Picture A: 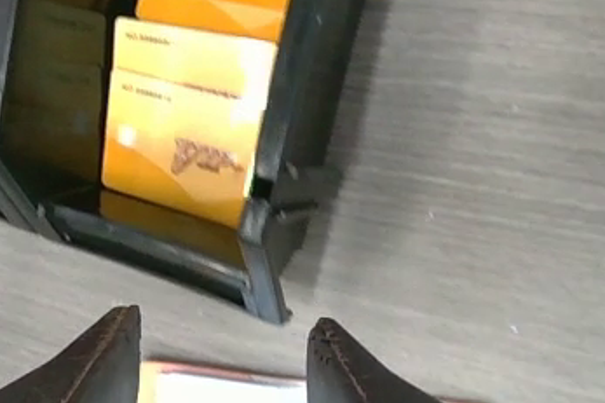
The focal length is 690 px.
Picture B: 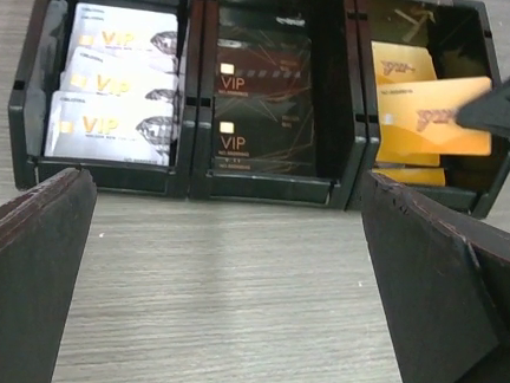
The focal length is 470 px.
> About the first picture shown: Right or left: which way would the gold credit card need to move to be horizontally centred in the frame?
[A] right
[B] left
[A] right
